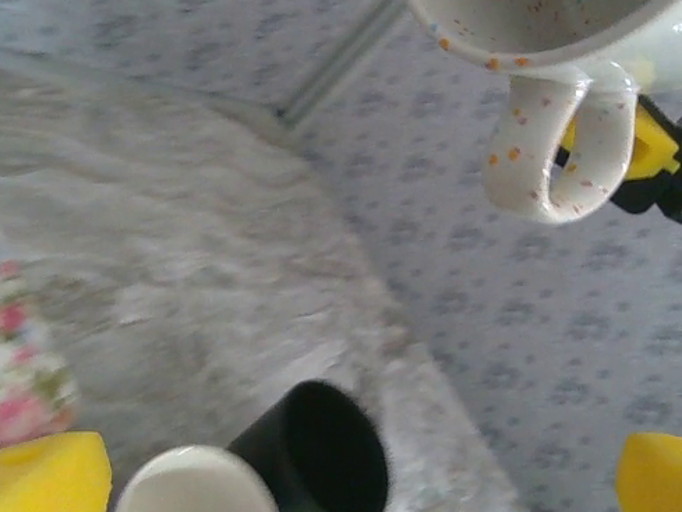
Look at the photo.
What's the camera's distance to the spot at column 596, row 237?
Options: 5.899 meters | 1.333 meters | 0.634 meters | 2.804 meters
Answer: 0.634 meters
I'd like to know which is nearer the camera: the spot at column 73, row 39 or the black ceramic mug located at column 320, row 461.
Options: the spot at column 73, row 39 | the black ceramic mug located at column 320, row 461
Answer: the black ceramic mug located at column 320, row 461
How much distance lies between the spot at column 168, row 369 and the black ceramic mug located at column 320, row 461, point to point?
Options: 0.127 meters | 0.064 meters
Answer: 0.127 meters
Let me know the depth of the spot at column 501, row 38.
Options: 0.051 meters | 0.144 meters | 0.242 meters | 0.086 meters
Answer: 0.144 meters
The spot at column 168, row 369: more than 1 meter from the lens or not?
Options: Yes | No
Answer: No
